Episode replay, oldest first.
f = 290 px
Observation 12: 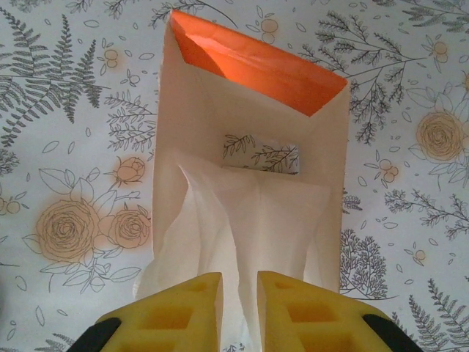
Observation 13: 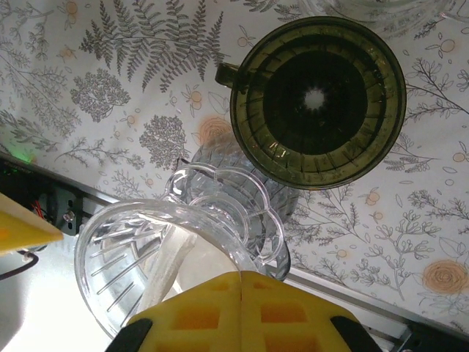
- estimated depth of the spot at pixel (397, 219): 26.8cm
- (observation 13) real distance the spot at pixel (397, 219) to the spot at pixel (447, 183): 5.2cm
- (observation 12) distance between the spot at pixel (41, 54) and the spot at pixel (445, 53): 30.7cm
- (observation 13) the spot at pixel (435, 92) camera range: 22.6cm
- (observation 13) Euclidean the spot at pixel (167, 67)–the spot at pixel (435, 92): 23.6cm
